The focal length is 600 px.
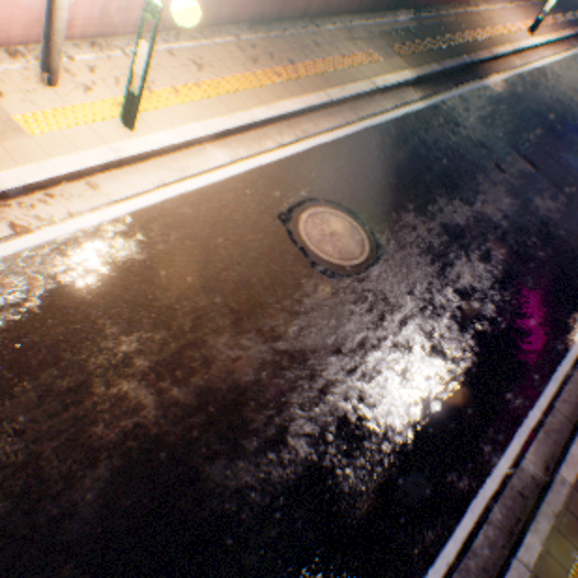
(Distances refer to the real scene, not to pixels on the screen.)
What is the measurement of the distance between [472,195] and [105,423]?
7412mm

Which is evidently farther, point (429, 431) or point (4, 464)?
point (429, 431)

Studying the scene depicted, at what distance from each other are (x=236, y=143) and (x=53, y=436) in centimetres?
486

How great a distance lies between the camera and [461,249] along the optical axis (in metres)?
9.20

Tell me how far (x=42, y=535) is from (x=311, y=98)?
7.41 m

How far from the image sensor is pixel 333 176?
30.0 ft

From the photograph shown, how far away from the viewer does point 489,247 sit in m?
9.53

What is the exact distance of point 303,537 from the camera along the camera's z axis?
5490 mm

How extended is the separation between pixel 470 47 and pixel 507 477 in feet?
37.0

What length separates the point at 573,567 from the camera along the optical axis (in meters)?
5.97

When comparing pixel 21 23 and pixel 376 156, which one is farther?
pixel 376 156

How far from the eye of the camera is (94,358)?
5.94m

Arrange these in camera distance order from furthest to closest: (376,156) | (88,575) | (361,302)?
1. (376,156)
2. (361,302)
3. (88,575)

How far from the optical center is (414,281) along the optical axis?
8.30 m

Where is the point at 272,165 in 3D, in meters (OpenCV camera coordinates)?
(-0.17, -1.76, 8.74)

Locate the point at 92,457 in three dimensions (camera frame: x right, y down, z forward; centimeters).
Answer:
(-159, 142, 536)

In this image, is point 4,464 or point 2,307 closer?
point 4,464

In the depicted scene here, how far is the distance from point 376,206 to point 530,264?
2.94m

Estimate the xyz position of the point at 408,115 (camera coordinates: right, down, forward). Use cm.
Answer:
(236, -333, 1130)

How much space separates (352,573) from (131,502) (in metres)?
2.05

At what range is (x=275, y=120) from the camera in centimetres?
928

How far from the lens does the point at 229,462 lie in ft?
18.8

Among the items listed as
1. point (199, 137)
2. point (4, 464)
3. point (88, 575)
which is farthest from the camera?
point (199, 137)
